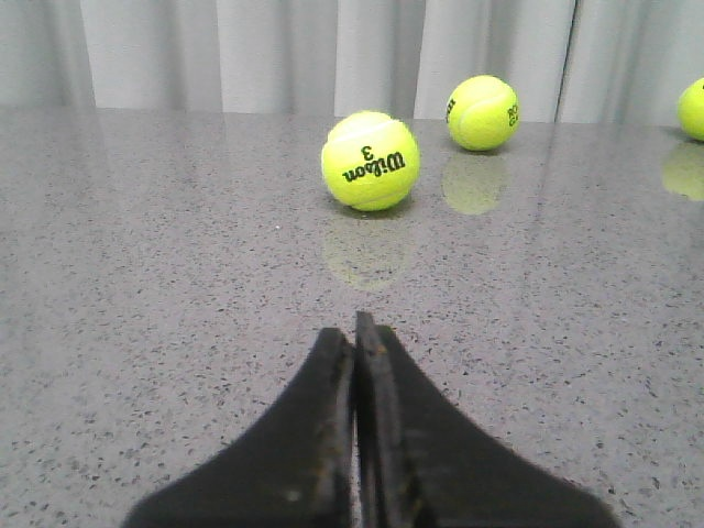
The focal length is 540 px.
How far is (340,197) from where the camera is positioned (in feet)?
1.219

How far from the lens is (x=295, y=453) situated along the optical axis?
7.0 cm

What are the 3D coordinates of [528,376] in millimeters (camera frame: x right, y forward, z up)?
(73, 226, -57)

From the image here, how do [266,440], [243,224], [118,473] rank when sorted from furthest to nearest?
[243,224], [118,473], [266,440]

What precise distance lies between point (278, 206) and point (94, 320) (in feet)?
0.535

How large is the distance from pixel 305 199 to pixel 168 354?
193mm

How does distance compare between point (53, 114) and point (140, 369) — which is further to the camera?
point (53, 114)

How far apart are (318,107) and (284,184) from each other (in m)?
0.245

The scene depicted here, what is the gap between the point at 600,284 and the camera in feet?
0.966

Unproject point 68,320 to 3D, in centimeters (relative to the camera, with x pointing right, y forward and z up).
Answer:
(-13.7, 26.2, -3.9)

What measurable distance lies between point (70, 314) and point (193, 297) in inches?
2.26

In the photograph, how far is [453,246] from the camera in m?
0.336

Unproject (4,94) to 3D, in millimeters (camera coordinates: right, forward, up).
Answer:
(-429, 670, 180)

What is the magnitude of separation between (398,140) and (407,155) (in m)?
0.012

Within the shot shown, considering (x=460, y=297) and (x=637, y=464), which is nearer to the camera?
(x=637, y=464)

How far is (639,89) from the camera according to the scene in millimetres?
633

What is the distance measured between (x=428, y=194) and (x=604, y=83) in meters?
0.329

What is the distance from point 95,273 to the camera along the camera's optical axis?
0.305 meters

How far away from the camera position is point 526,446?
0.632 feet

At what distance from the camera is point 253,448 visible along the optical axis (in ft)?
0.235

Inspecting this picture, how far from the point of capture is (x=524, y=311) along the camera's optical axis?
270 mm

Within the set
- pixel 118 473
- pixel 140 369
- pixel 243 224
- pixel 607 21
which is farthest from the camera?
pixel 607 21

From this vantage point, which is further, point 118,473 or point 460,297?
point 460,297
